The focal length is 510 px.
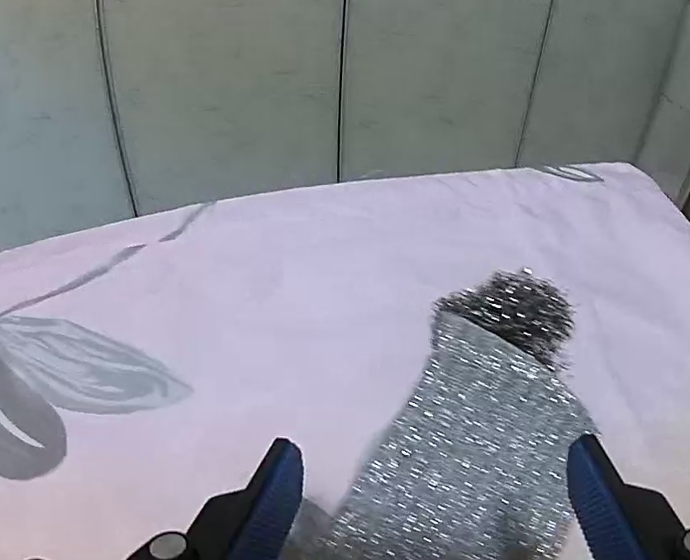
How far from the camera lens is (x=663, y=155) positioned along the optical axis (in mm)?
1062

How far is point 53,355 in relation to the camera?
8.81 inches

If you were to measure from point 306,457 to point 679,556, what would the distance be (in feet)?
0.507

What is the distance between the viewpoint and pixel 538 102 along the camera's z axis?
3.206 feet

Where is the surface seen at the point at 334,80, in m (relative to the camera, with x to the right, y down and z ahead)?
(-0.029, -0.352, 0.857)

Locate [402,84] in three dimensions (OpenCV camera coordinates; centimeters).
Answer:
(9.4, -36.2, 89.0)

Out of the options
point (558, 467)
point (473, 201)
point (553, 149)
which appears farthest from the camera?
point (553, 149)

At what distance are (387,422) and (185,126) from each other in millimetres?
774

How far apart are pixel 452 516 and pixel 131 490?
12.7 centimetres

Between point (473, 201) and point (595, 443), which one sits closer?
point (595, 443)

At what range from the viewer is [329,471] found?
7.52 inches

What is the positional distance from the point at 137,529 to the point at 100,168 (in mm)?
818

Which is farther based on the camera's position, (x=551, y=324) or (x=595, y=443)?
(x=551, y=324)

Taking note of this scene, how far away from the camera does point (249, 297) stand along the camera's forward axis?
0.256 meters

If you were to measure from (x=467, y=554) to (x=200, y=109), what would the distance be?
0.829 metres

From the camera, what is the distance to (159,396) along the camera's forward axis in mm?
214

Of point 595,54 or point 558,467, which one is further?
point 595,54

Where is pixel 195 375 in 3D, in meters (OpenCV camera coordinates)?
(-0.069, 0.042, 0.223)

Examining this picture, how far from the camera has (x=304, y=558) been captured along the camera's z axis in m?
0.163

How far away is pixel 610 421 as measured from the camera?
0.206 metres

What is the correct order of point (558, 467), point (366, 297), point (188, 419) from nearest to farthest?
1. point (558, 467)
2. point (188, 419)
3. point (366, 297)

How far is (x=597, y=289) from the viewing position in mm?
269

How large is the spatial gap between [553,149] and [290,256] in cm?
98.6
